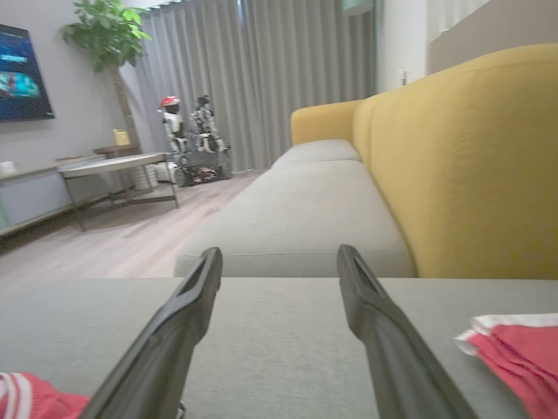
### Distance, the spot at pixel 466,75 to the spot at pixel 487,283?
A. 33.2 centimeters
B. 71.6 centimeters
A

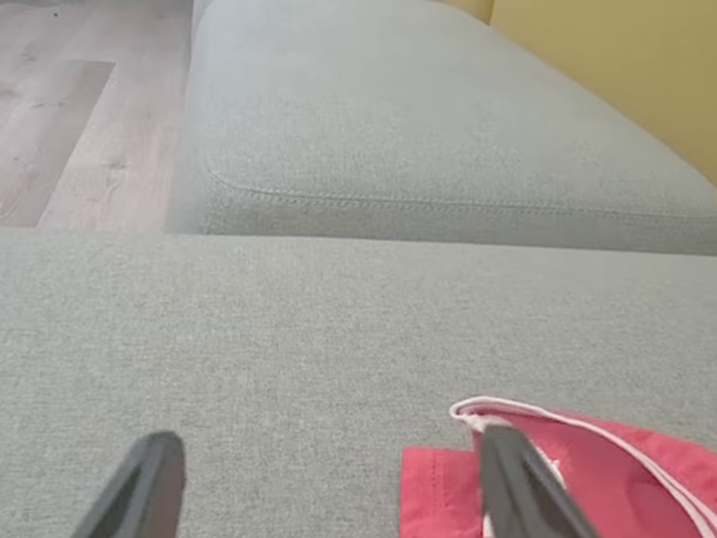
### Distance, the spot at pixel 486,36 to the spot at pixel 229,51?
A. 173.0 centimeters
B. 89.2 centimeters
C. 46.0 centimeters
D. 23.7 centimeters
C

